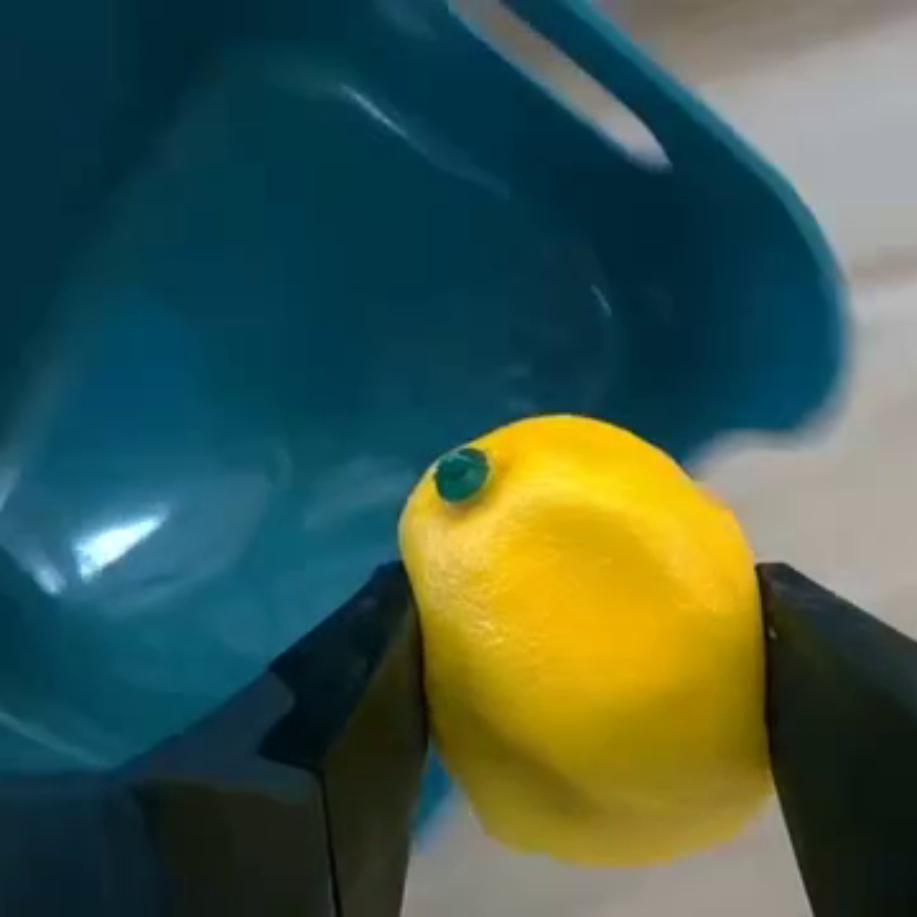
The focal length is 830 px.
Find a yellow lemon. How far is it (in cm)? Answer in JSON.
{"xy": [584, 632], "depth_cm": 9.1}
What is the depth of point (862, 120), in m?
0.210
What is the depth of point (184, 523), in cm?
20.3
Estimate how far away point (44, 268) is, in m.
0.176
